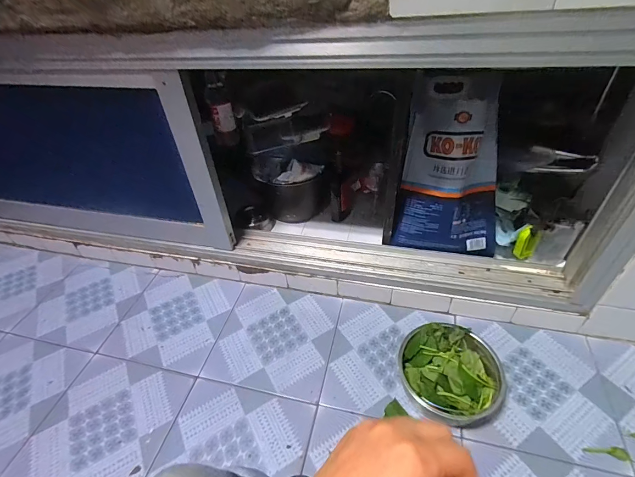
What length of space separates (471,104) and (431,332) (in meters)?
0.519

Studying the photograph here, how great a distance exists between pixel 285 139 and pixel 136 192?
0.749m

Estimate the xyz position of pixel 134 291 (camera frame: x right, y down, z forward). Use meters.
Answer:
(-0.544, 0.157, 1.001)

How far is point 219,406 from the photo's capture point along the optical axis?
2.471 feet

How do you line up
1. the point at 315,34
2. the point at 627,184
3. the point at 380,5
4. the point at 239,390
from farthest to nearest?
the point at 239,390 → the point at 627,184 → the point at 315,34 → the point at 380,5

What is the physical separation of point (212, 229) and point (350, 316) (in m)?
0.445

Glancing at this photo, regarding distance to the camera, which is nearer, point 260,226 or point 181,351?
point 181,351

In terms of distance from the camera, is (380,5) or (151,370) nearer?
(380,5)

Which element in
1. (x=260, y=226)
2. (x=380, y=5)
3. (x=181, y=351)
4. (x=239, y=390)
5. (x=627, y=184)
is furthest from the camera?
(x=260, y=226)

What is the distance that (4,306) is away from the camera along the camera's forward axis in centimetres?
101.1

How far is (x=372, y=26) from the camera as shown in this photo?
0.518 m

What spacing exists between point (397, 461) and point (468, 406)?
0.608m

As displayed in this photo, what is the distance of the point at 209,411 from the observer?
2.454 ft

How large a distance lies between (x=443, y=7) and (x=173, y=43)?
0.470m

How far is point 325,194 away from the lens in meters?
1.044

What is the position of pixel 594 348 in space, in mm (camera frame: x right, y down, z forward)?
(651, 259, 792)

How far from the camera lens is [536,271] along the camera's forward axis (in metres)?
0.829

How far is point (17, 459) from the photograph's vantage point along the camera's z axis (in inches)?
27.61

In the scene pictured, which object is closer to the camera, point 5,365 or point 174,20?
point 174,20

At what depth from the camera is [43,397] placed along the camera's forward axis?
2.613ft

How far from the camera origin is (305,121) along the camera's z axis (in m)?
0.875

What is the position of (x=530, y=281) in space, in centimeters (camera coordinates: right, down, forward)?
(51.2, 10.4, 81.1)

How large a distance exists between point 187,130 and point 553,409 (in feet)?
3.210
